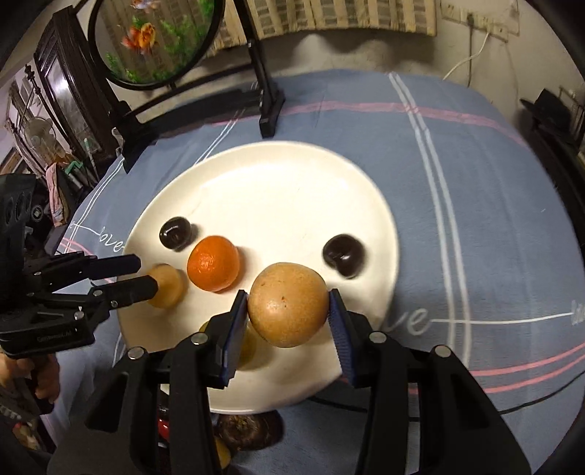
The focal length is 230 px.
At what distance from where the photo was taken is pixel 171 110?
1.163ft

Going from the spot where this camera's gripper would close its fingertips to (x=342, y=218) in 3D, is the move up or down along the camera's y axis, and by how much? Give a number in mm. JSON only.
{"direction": "up", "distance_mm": 53}

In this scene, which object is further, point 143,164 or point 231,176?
point 143,164

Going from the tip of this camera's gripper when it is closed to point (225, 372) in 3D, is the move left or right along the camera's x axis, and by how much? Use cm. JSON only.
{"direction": "left", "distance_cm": 2.3}

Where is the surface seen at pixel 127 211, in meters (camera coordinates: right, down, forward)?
(-0.262, -0.045, 0.292)

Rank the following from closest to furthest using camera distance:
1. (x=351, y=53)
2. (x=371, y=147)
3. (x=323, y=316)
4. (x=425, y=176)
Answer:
(x=323, y=316) → (x=425, y=176) → (x=371, y=147) → (x=351, y=53)

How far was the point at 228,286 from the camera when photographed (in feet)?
0.59

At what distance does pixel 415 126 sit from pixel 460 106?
0.463ft

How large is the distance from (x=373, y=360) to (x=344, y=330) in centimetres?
1.9

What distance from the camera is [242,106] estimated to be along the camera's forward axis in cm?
33.5

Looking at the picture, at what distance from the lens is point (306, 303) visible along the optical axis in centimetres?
10.3

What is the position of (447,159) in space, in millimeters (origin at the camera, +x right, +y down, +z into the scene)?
(177, -89, 195)

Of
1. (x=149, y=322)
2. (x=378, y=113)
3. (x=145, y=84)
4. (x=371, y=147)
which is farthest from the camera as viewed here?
(x=145, y=84)

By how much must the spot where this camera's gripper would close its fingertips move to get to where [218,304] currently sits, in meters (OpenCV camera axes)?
(-0.061, 0.018, 0.045)

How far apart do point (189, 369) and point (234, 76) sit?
113.7 cm

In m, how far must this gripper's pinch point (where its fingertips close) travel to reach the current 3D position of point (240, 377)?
0.07

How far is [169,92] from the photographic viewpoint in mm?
309

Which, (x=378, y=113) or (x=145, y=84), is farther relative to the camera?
(x=145, y=84)

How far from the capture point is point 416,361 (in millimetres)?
65

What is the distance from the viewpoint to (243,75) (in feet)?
2.71

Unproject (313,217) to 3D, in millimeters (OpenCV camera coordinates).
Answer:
(21, -19, 199)

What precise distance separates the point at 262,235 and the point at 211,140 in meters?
0.24

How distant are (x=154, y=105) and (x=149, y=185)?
184mm

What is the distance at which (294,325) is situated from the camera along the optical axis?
10.0 centimetres

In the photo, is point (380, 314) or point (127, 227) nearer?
point (380, 314)

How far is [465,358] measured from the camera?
0.342ft

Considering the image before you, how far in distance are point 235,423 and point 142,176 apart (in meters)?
0.41
